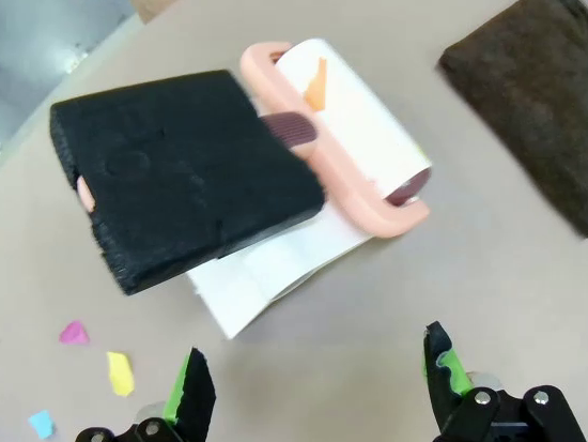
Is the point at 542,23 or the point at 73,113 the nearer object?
the point at 73,113

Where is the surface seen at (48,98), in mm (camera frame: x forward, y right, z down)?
(1310, -996, -498)

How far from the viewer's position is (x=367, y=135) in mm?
199

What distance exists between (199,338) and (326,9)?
267mm

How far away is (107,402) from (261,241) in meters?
0.199

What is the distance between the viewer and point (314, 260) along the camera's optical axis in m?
0.172

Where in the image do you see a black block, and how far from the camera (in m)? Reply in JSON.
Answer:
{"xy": [183, 176], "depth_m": 0.135}

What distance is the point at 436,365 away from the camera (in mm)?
103

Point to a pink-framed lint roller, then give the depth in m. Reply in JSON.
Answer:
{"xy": [347, 133], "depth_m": 0.198}

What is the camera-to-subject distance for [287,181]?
0.154 metres

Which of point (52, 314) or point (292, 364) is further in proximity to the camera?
point (52, 314)

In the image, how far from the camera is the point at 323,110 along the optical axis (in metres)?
0.201

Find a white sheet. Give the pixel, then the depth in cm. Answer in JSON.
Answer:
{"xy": [268, 272], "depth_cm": 16.1}

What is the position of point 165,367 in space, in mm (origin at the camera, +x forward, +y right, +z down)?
(246, -88, 102)

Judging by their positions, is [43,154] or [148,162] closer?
[148,162]

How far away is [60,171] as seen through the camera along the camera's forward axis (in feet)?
0.943

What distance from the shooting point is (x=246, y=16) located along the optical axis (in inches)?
11.36

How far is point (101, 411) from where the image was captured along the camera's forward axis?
246mm

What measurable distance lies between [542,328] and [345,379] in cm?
13.8

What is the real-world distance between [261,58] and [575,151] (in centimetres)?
22.2
